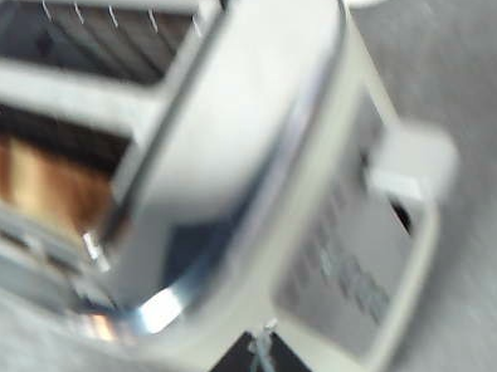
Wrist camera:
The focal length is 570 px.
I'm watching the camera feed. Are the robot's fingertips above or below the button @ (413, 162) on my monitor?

below

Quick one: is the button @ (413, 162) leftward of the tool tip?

no

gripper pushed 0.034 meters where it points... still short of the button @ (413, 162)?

yes

